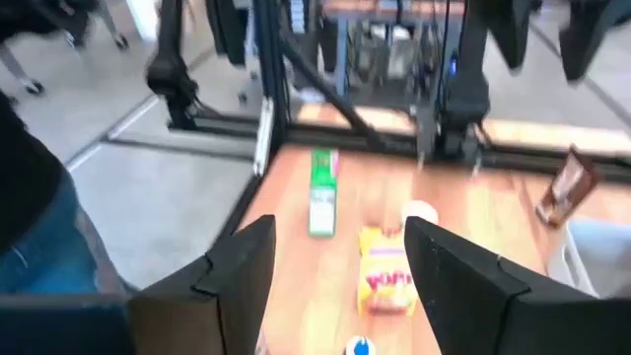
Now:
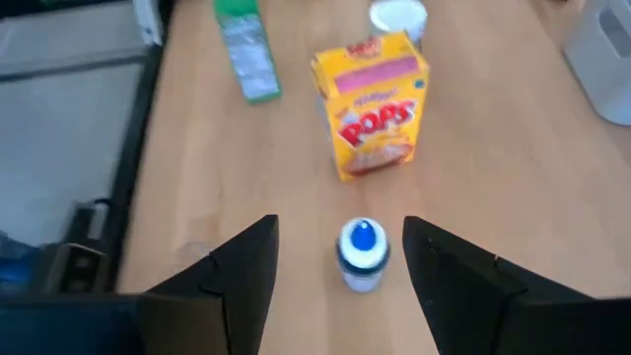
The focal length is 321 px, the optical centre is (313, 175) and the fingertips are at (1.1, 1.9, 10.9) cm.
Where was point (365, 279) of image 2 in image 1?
out of view
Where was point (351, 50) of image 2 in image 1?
[383, 232]
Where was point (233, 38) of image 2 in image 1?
[316, 198]
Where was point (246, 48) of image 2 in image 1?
[321, 204]
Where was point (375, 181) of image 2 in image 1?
[382, 321]
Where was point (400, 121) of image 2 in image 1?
[406, 285]
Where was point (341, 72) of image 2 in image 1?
[375, 246]
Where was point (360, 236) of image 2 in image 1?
[359, 350]
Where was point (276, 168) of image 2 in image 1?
[316, 285]
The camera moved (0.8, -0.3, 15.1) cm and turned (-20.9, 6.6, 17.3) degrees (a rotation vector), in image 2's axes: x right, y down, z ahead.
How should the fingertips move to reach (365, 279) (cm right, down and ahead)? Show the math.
Match in image 1: out of view, so can't triangulate
Depth by eye ~ 21.7 cm
Right of the camera = (x - centre x) * depth / focal length = (365 - 313) * 21.7 / 321 = 3.5 cm
Down from the camera = (y - centre y) * depth / focal length = (279 - 175) * 21.7 / 321 = 7.0 cm
Offset = (right, down, depth) - fingertips = (3.5, 7.0, 21.7) - (1.1, 1.9, 10.9) = (2.4, 5.1, 10.8) cm
Between the fingers? no
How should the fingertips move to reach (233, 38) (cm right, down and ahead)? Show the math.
Match in image 1: (316, 198)
Lens distortion: small
Without the rotation = (316, 198) rotated by (20.9, -6.6, -17.3) degrees = (267, 83)
Shift in y = 83 - 38 = 45 px
Pixels from centre = 83 - 175 = -92 px
Depth = (focal length * move down - pixels from centre * move ahead) / shift = (321 * (-0.3) - (-92) * 15.1) / 45 = (-96.3 - (-1389.2)) / 45 = 1292.9 / 45 = 28.7 cm
Right of the camera ~ -7.3 cm
Down from the camera ~ -12.3 cm
Offset = (right, down, depth) - fingertips = (-7.3, -12.3, 28.7) - (1.1, 1.9, 10.9) = (-8.4, -14.2, 17.8) cm
Between the fingers? no
